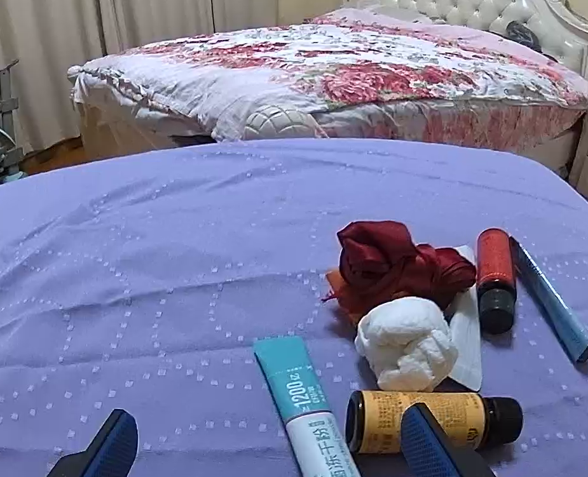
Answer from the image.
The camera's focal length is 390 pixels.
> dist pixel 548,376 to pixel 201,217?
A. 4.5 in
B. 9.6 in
B
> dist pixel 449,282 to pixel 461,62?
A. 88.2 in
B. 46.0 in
B
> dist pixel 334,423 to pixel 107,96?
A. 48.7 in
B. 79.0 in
A
